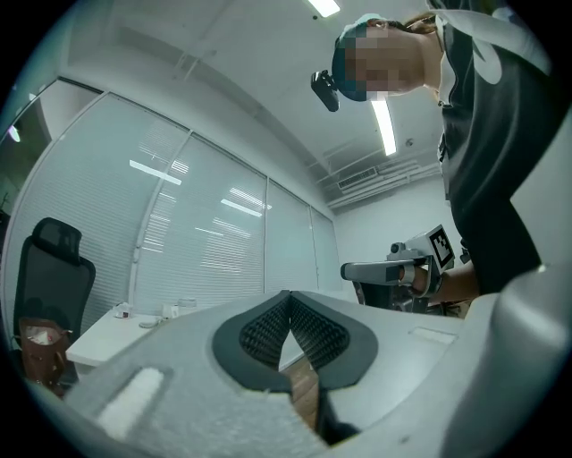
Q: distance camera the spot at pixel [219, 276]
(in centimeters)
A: 100.4
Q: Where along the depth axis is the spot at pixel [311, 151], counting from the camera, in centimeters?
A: 244.5
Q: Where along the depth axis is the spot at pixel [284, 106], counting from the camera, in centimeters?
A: 165.9
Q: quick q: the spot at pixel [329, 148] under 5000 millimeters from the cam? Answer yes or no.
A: yes
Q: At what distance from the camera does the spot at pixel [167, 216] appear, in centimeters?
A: 80.9
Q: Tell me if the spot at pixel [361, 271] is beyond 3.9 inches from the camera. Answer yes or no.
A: yes
